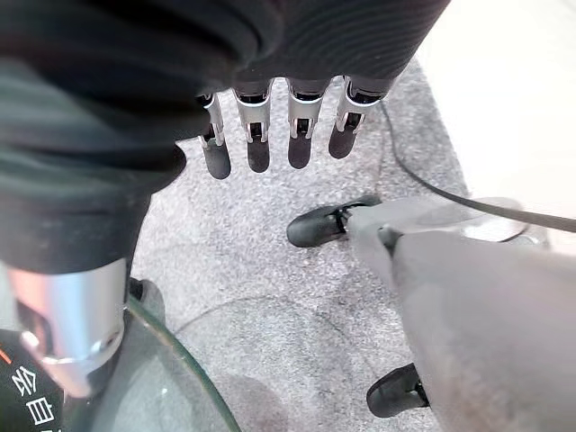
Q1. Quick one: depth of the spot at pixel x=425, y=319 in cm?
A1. Roughly 18.6 cm.

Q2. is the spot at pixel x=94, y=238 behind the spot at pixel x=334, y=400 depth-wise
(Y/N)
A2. N.

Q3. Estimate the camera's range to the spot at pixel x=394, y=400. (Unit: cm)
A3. Roughly 56.4 cm.

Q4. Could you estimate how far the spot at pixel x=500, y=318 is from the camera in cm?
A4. Roughly 14.8 cm.

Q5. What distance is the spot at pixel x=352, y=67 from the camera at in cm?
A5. Roughly 7.3 cm.

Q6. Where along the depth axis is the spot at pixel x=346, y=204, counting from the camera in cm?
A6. Roughly 59.0 cm.

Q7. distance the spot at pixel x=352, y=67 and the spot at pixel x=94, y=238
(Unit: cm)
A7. Roughly 7.2 cm.

